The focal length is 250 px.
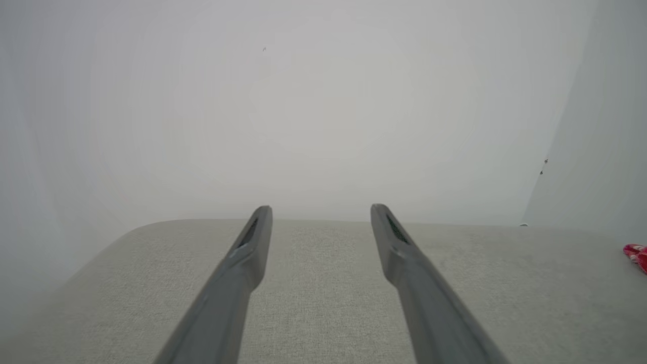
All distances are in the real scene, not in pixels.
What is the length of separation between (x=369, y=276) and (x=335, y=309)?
0.249 feet

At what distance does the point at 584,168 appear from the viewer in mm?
739

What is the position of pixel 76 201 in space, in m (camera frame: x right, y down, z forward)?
(-0.653, 0.079, 0.631)

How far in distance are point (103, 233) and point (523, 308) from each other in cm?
93.3

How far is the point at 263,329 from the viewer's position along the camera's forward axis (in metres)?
0.26

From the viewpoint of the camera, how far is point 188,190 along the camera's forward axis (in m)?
0.64

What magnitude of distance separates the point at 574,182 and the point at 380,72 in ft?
2.38

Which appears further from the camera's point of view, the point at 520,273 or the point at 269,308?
the point at 520,273

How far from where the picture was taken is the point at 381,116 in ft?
2.02

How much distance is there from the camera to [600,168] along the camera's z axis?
0.74 m

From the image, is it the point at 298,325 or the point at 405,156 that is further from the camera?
the point at 405,156

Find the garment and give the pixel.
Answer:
[636, 252]

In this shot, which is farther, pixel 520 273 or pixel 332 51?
pixel 332 51

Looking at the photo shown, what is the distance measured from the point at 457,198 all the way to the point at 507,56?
383 millimetres

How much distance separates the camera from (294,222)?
1.641ft

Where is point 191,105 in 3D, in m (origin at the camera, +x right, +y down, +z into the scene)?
(-0.303, -0.152, 0.569)

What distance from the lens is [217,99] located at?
1.865 feet

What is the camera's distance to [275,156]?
0.62m
